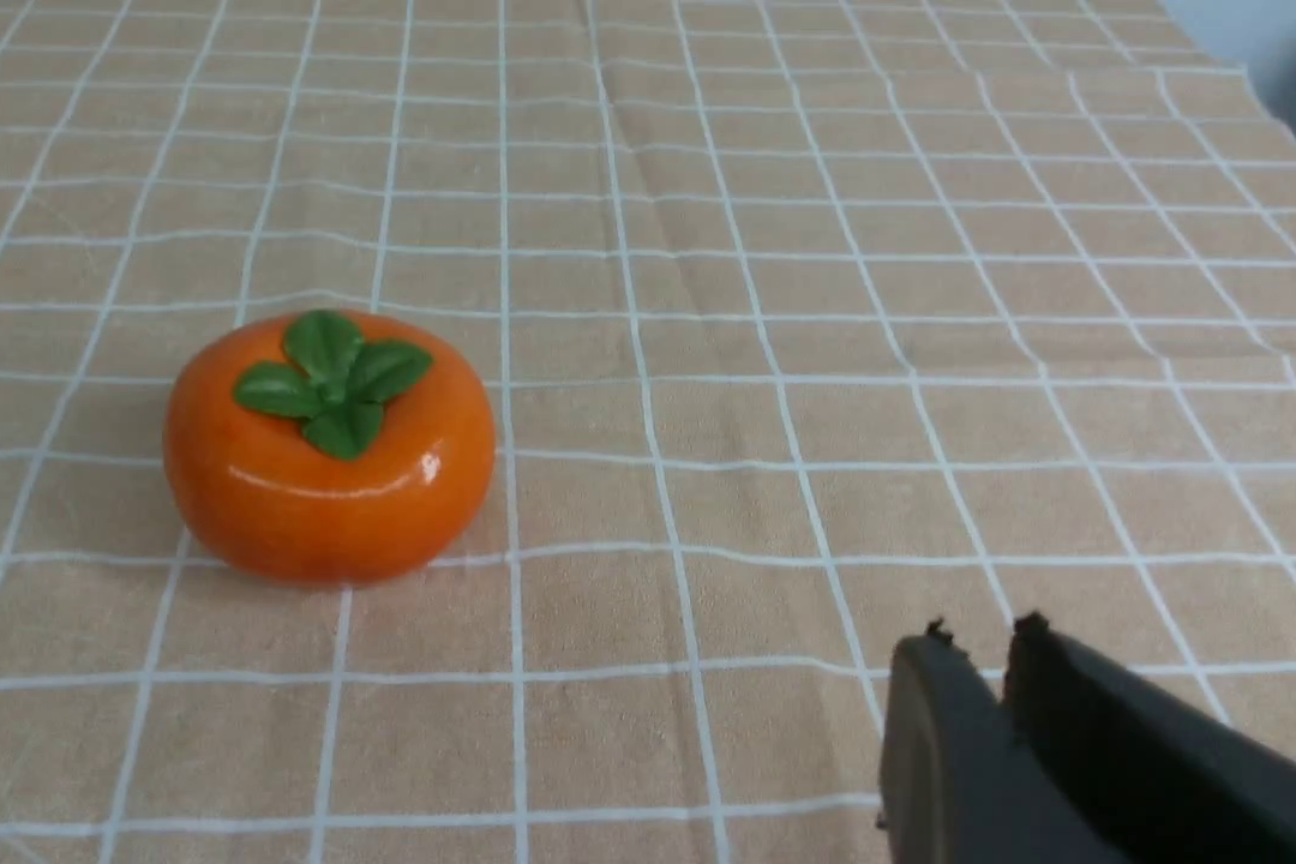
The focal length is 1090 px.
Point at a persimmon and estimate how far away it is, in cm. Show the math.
Location: (331, 418)
Edge pixels: (163, 447), (495, 447)
Size in pixels = 495 - 163 = 332 px
True size ≈ 8.6 cm
Distance from the camera = focal length · true size / size in pixels = 1090 · 8.6 / 332 = 28.2 cm
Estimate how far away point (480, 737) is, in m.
0.279
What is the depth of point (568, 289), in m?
0.417
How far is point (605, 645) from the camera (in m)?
0.301
